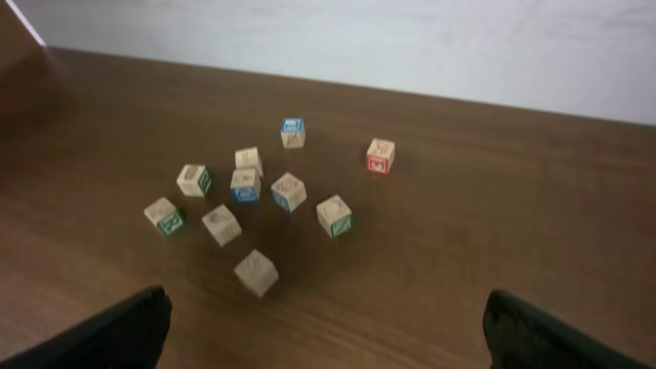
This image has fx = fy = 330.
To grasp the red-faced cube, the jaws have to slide right.
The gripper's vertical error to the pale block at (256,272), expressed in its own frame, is 149 mm down.
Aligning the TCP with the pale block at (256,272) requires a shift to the left.
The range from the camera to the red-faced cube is 438 mm.
